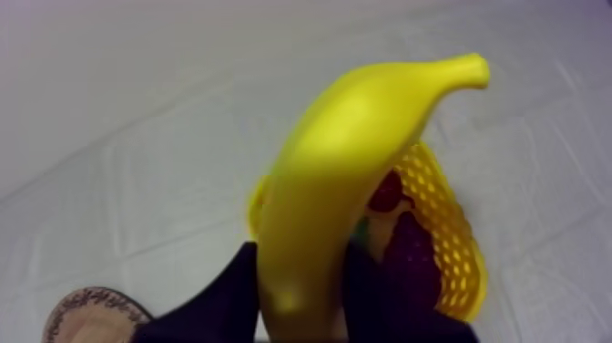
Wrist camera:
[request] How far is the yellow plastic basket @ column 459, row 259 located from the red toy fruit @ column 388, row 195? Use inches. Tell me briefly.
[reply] The distance is about 3.9 inches.
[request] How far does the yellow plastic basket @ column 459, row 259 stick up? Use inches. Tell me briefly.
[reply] It's 3.8 inches tall.
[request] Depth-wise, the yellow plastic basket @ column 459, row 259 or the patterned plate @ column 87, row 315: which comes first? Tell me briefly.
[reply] That would be the yellow plastic basket.
